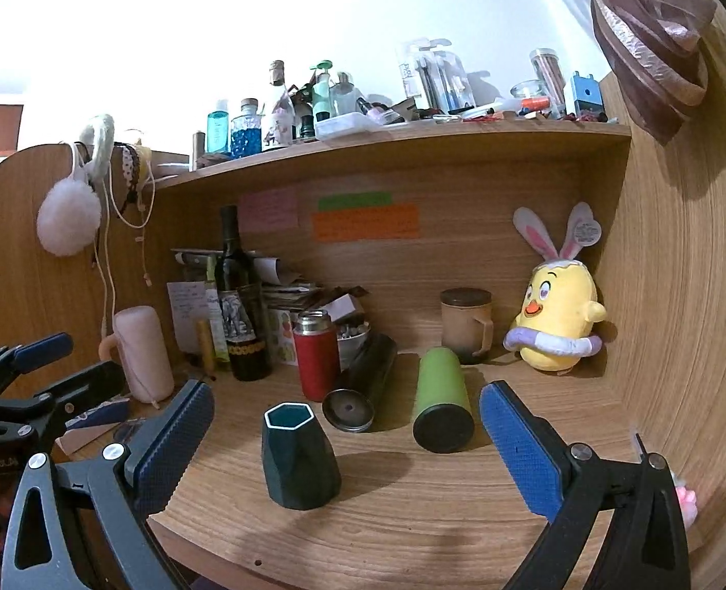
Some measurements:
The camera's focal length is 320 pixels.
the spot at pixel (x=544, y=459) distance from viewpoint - 6.7 cm.
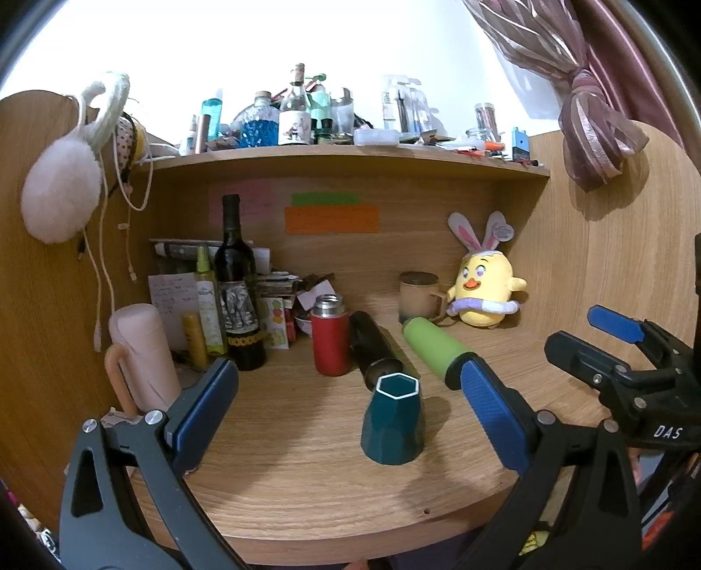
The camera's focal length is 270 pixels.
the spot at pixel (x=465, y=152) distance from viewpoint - 38.5 cm.
